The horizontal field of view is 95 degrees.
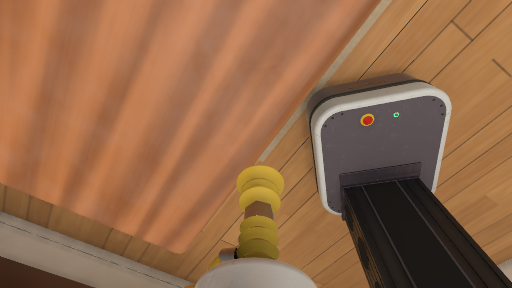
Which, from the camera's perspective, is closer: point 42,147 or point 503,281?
point 42,147

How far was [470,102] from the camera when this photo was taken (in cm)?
105.7

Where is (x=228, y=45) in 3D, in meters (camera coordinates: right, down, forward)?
(-0.025, -0.088, 0.211)

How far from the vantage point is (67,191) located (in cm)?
30.9

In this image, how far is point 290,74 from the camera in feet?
0.727

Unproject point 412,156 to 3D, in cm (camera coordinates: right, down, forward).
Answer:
(61.0, 4.9, 92.0)

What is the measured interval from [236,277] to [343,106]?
84.9 centimetres

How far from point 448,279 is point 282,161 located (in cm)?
78.0

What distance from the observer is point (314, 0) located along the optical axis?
0.627 ft

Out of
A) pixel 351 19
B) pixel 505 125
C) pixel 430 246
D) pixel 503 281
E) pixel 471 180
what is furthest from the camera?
pixel 471 180

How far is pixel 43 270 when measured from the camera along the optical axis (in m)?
1.457

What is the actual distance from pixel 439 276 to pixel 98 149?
0.840 m

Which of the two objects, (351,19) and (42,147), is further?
(42,147)

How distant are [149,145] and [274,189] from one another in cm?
20.3

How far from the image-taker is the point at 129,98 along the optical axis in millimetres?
240

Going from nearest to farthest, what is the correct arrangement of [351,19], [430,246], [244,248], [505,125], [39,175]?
[244,248] < [351,19] < [39,175] < [430,246] < [505,125]

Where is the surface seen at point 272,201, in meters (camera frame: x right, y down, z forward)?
(0.008, 0.026, 0.108)

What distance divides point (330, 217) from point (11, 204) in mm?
2026

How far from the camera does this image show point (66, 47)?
21.7cm

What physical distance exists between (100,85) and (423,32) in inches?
44.52

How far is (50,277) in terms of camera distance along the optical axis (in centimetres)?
142.1

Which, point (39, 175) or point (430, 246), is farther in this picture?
point (430, 246)

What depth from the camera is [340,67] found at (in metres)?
1.004
